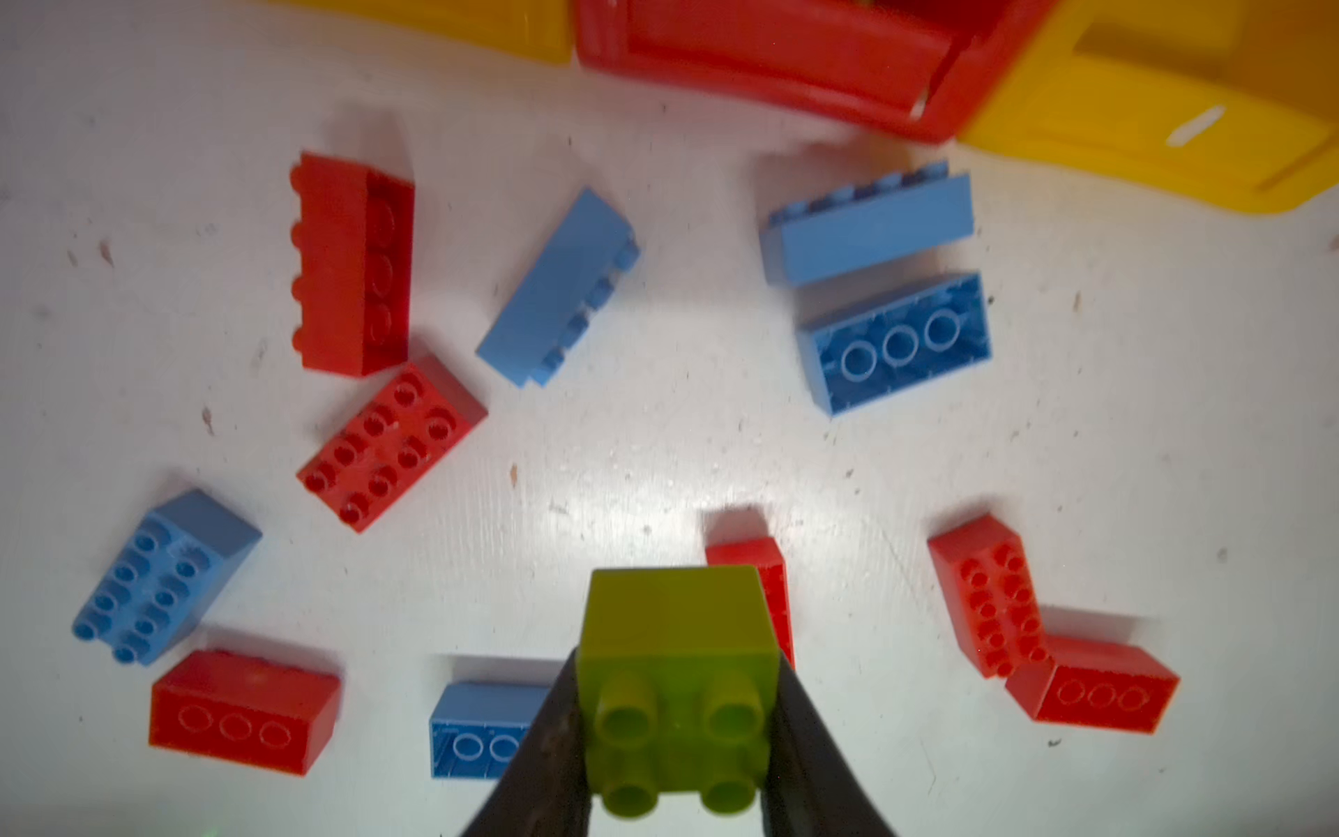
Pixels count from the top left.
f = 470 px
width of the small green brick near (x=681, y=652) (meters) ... 0.031
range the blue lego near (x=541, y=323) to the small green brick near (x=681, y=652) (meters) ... 0.114
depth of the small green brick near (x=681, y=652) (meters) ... 0.073
